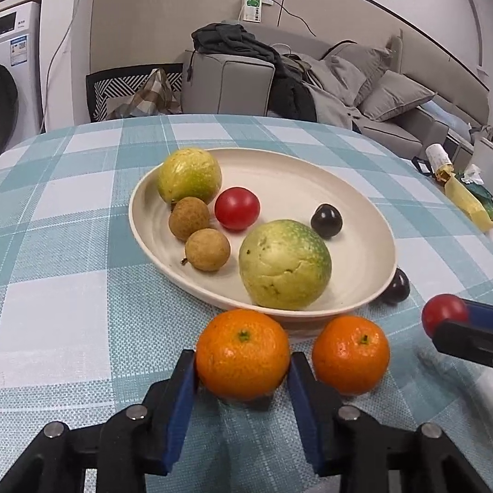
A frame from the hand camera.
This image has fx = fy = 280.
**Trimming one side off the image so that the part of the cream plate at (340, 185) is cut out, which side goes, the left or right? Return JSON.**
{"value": "right"}

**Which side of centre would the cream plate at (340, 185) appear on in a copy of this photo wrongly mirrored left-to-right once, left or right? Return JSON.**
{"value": "left"}

